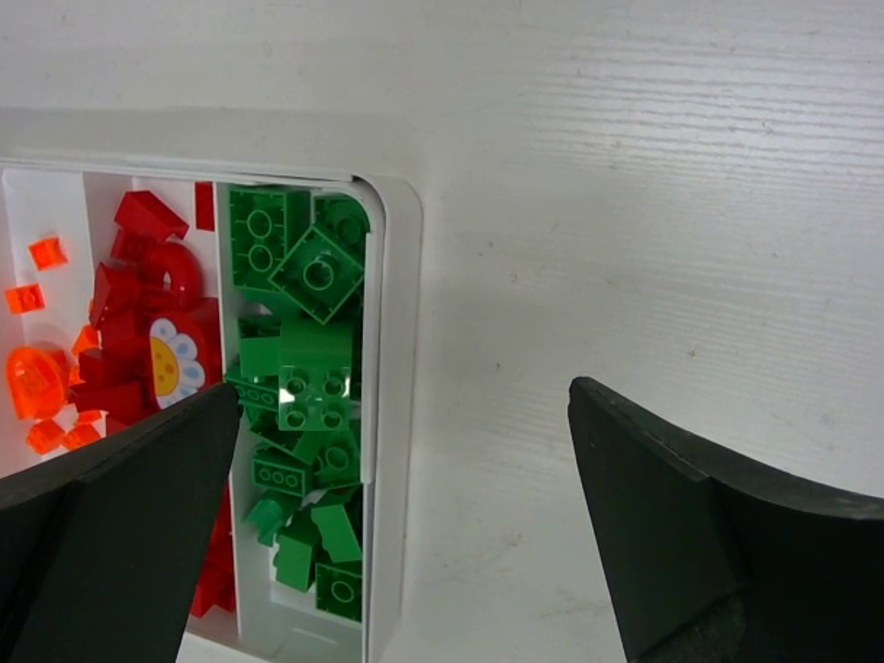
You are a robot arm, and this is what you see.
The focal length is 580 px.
> Is it a move to the right to line the TCP up with the green brick located at x=318, y=274? (yes/no)
No.
> How far laterally do the gripper fingers have to travel to be aligned with the small orange lego located at x=47, y=253? Report lengths in mm. Spell it out.
Two hundred eighteen millimetres left.
> Along the approach vector, what's the offset from the TCP to the green brick located at x=318, y=274? Report lengths in mm. Spell it out.
Ninety-seven millimetres.
